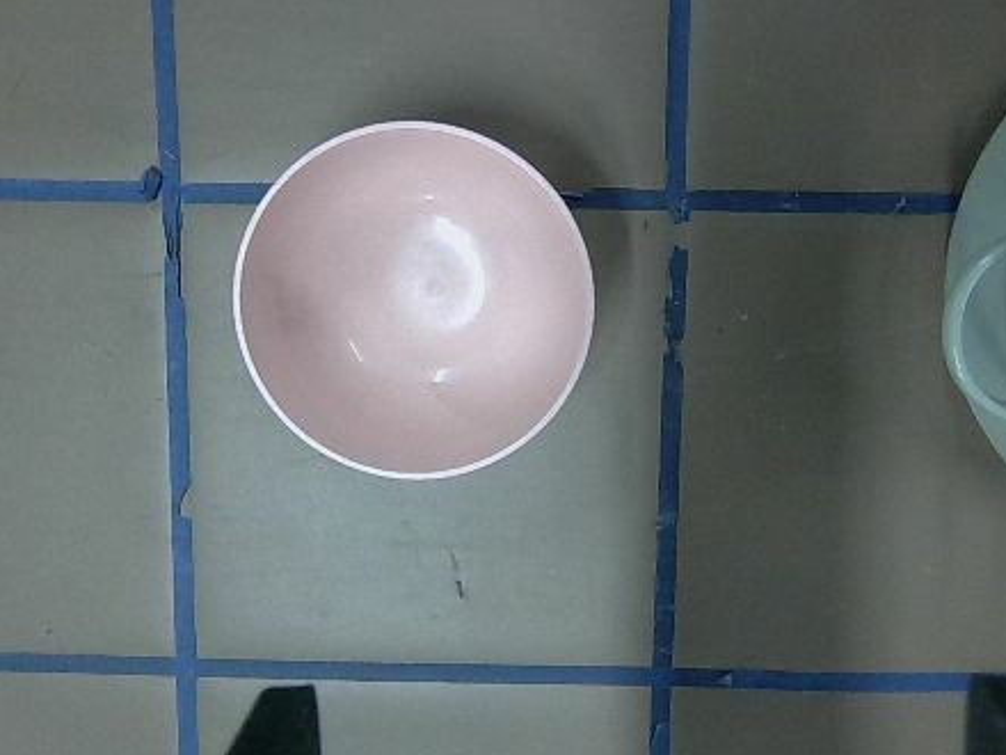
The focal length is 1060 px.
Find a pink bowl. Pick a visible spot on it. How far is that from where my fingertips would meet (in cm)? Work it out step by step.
Where the fingertips would meet: at (634, 709), depth ≈ 16.0 cm
Pink bowl: at (412, 291), depth ≈ 49.8 cm
Ahead = object depth - fingertip depth = 49.8 - 16.0 = 33.8 cm
Right of the fingertips ≈ -7.8 cm
Down from the fingertips ≈ -7.5 cm
Total distance = √(ahead² + right² + down²) = √(33.8² + (-7.8)² + (-7.5)²) = 35.5 cm
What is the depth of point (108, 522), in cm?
52.5
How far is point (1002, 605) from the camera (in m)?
0.525
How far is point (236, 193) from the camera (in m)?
0.501
